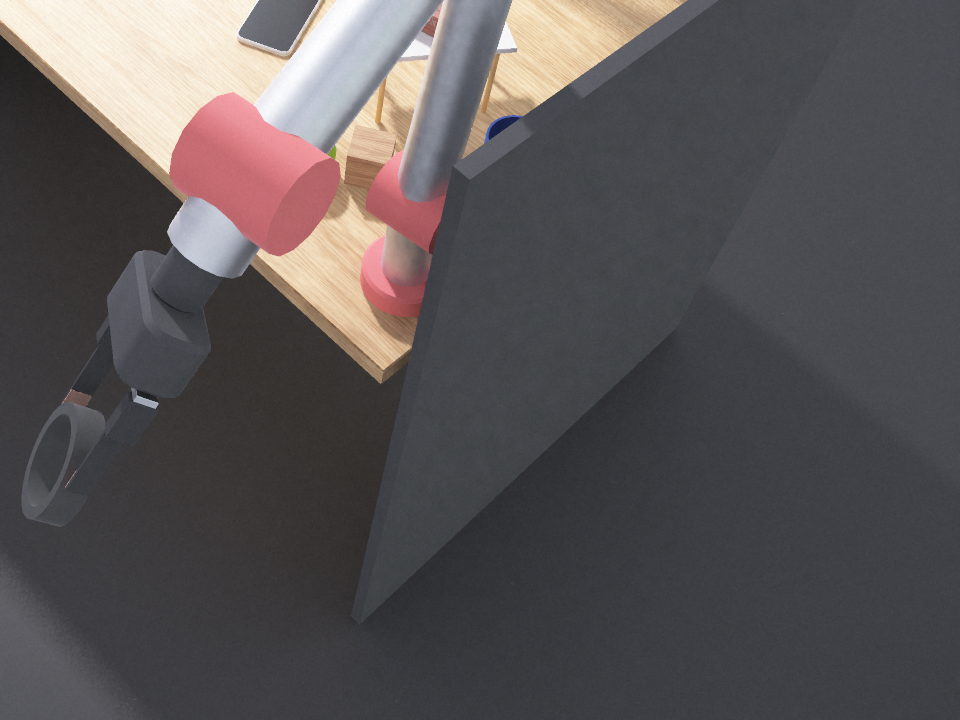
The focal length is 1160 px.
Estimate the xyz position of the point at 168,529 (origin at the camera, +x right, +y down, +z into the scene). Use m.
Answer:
(-0.525, 0.286, 1.952)

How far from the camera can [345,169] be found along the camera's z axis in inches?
56.91

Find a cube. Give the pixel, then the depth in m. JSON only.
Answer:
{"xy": [368, 155], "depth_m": 1.430}

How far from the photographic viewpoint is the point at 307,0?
5.315 ft

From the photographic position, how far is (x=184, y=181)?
2.623 feet

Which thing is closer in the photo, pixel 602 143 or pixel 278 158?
pixel 278 158

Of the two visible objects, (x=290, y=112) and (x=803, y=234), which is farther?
(x=803, y=234)

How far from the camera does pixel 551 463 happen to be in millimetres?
2145

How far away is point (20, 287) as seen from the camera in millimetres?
2150

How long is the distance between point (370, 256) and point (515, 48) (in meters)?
0.338

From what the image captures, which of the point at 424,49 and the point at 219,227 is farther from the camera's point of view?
the point at 424,49

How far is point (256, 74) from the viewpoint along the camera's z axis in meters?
1.541

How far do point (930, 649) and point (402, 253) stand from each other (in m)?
1.343

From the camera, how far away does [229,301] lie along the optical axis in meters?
2.212

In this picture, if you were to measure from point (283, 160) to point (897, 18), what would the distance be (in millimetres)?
2663

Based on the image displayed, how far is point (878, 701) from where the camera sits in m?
2.007

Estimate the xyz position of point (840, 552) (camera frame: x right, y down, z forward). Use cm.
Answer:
(66.9, 35.7, 215.0)

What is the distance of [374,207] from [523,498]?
3.133 ft
